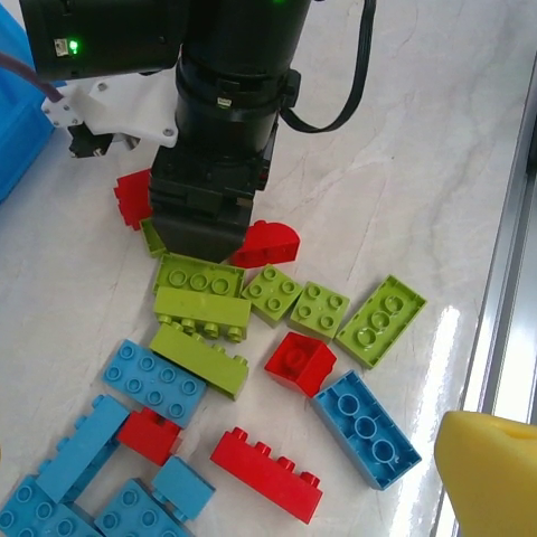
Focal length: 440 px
**0.019 metres wide hole, the blue brick at (x=154, y=380) pass or not
(Y/N)**
N

**From end to end, how long is the blue brick at (x=154, y=380)? Answer in a sentence.**
I'd say 0.065 metres.

**Of the long red brick at (x=266, y=476) and the blue brick at (x=154, y=380), which is a longer way from the camera? Answer in a sentence.**
The farther one is the blue brick.

